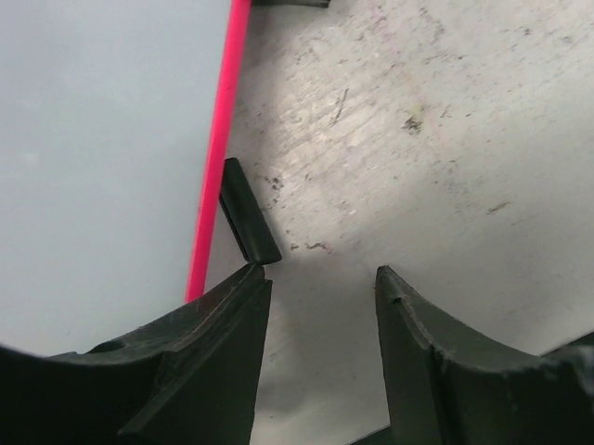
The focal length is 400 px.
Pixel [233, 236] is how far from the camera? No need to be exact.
16 centimeters
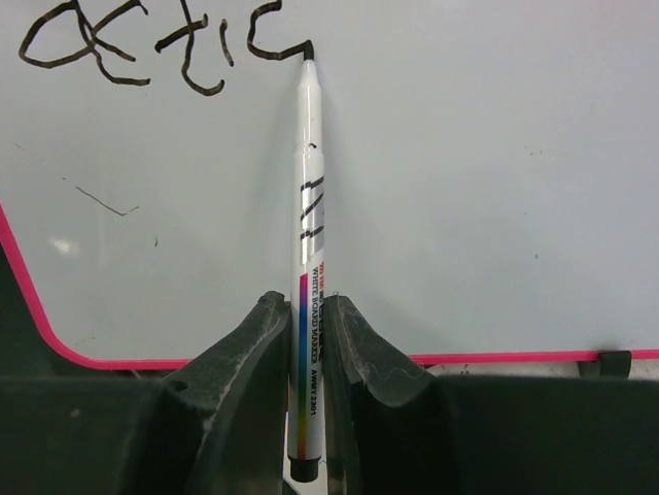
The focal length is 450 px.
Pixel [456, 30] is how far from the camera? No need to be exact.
14 centimeters
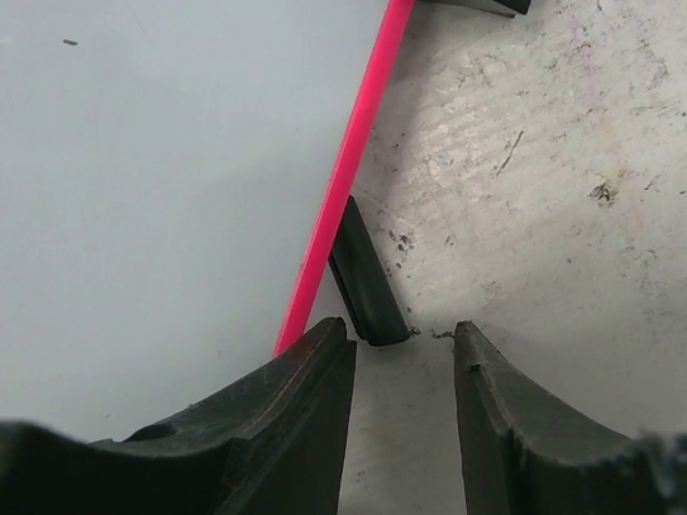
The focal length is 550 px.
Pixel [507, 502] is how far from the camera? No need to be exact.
5 centimeters
